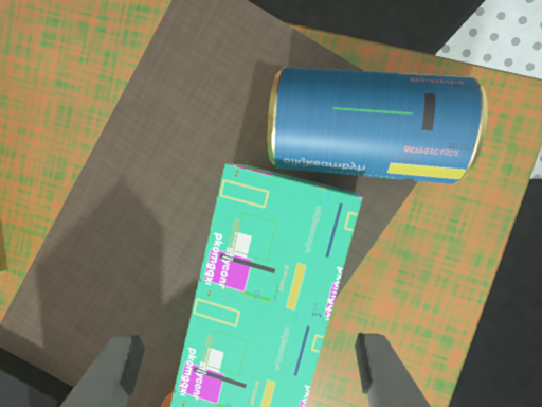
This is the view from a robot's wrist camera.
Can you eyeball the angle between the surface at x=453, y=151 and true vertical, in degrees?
64

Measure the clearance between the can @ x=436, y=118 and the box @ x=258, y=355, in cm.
0.4

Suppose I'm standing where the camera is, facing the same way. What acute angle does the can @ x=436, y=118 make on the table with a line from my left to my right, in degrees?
5

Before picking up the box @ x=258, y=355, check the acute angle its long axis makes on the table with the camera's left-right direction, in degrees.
76

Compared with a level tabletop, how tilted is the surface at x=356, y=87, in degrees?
32

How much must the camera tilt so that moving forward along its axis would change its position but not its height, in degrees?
80

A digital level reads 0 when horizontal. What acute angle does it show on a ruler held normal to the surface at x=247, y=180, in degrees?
90

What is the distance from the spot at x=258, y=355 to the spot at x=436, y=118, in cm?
17.8

